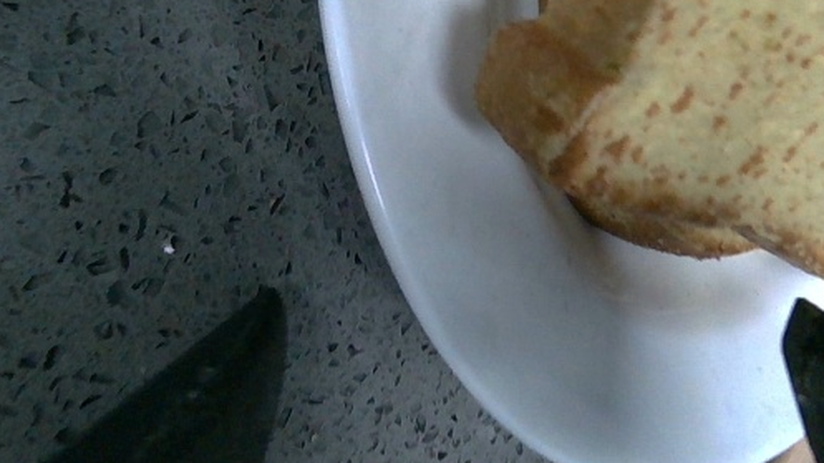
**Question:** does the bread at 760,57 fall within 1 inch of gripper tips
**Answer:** No.

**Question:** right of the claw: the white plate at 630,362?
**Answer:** Yes.

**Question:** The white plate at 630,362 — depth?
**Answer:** 4.6 inches.

